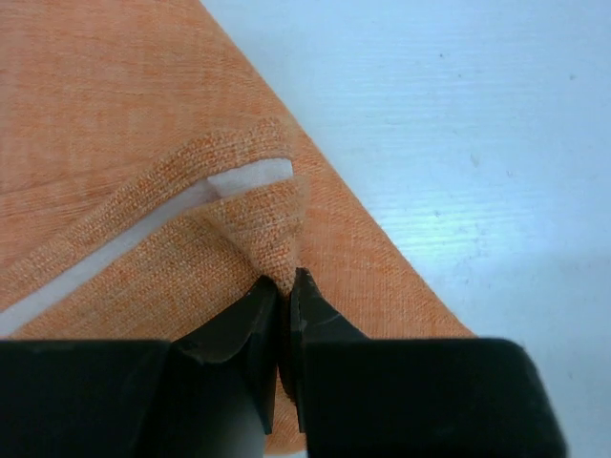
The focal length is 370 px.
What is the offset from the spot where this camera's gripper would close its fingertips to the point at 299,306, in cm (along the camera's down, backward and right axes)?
(0.3, 4.9, 0.3)

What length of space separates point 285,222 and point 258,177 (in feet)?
0.077

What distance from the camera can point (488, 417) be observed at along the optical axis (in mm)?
30

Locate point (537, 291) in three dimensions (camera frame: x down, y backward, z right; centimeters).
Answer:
(3.0, -19.1, 11.8)

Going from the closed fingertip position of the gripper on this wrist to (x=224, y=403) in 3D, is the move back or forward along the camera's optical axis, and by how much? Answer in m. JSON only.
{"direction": "back", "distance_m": 0.095}

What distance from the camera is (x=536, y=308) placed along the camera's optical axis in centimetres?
19.0

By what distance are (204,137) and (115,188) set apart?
0.064 metres

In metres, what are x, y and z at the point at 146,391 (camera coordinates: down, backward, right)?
(0.013, -0.032, -0.014)

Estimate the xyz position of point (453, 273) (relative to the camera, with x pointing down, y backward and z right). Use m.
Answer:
(0.021, -0.196, 0.077)

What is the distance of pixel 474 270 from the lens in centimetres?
19.6

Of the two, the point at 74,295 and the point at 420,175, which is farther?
the point at 420,175

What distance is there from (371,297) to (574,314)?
110 mm

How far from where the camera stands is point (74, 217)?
0.179 m

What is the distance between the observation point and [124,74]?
192mm

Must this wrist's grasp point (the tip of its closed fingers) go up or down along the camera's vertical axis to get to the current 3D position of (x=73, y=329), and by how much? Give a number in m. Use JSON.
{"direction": "down", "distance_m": 0.023}

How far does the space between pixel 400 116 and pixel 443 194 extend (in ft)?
0.164

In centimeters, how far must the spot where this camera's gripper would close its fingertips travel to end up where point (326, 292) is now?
2.5

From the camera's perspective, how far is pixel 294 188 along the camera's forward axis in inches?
5.85

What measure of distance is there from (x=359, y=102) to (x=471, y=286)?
119 millimetres

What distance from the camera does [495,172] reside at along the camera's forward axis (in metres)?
0.204

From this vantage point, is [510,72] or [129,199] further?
[510,72]

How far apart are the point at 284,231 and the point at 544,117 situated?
17.0 cm

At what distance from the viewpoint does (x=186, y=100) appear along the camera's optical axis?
0.617 ft

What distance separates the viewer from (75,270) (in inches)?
6.13

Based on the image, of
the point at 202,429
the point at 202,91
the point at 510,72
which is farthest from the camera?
the point at 510,72

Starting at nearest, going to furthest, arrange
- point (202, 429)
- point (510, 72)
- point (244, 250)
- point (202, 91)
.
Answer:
point (202, 429) < point (244, 250) < point (202, 91) < point (510, 72)
